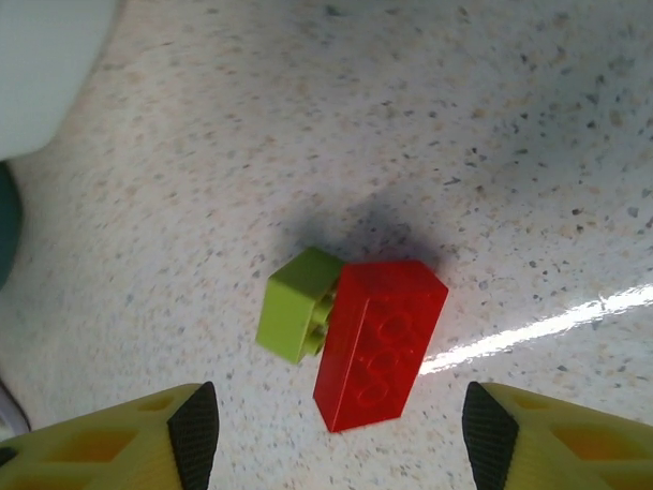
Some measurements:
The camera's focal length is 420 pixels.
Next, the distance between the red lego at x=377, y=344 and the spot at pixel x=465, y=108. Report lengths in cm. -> 8.1 cm
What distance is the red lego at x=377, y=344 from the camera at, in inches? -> 5.6 in
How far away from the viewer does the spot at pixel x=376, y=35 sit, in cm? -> 13.3 cm
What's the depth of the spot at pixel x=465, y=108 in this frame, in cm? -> 12.9 cm
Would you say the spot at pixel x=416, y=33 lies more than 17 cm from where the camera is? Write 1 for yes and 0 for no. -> 0
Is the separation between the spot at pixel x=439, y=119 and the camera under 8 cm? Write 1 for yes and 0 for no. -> 0
